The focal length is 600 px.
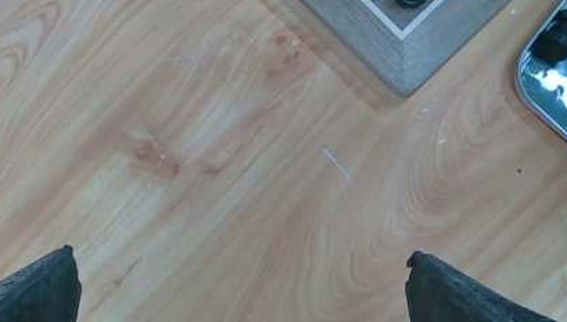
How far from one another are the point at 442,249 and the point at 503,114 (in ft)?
0.252

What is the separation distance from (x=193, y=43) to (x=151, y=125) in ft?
0.162

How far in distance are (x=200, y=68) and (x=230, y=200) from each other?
7.2 centimetres

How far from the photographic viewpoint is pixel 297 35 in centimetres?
32.4

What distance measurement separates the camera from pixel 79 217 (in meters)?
0.311

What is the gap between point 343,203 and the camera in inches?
12.32

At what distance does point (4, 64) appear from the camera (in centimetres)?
32.2

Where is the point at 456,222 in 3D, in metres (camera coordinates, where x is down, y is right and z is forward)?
(0.032, 0.088, 0.312)

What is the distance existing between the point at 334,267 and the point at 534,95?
135 mm

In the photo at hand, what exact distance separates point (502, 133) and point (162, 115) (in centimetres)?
17.7

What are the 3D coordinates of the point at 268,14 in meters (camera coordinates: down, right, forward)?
(-0.078, -0.009, 0.326)

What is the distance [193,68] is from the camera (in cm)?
32.2

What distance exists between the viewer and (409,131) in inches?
12.52

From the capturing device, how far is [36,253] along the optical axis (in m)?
0.309

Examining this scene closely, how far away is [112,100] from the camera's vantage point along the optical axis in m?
0.320

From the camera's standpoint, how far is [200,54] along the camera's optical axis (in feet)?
1.060

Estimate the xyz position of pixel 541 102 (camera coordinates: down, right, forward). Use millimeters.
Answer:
(-30, 131, 317)
